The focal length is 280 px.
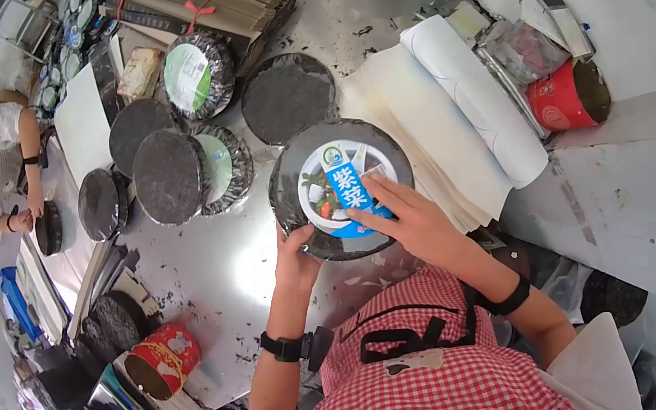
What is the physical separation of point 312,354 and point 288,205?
221 mm

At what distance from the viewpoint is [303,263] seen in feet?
1.273

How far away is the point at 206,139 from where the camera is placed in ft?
1.814

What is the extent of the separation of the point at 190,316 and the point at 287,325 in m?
0.472

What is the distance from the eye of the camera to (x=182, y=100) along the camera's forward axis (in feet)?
1.777

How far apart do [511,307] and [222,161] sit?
58.4cm

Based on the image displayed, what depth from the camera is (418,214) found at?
34.1 centimetres

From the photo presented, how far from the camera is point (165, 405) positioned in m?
0.601

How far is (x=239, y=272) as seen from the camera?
24.93 inches

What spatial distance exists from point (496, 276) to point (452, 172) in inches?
10.53

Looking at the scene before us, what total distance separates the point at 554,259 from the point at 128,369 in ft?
4.769

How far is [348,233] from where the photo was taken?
354 millimetres

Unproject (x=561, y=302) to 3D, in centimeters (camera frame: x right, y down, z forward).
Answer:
(71.6, 30.6, 58.8)

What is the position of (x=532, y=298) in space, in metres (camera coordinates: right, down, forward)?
(0.266, 0.125, 0.275)

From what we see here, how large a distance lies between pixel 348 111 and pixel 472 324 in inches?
18.90

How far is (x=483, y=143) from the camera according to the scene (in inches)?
21.44

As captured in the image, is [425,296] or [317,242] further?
[425,296]

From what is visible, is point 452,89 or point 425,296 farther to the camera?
point 452,89

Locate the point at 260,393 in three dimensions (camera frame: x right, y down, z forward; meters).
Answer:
(-0.099, 0.269, 0.322)

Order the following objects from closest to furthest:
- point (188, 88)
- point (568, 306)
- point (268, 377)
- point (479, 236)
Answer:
point (268, 377) < point (188, 88) < point (568, 306) < point (479, 236)

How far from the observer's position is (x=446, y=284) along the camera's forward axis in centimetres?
47.6

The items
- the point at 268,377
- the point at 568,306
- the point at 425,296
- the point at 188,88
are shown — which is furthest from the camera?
the point at 568,306

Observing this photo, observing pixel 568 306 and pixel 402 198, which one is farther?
pixel 568 306
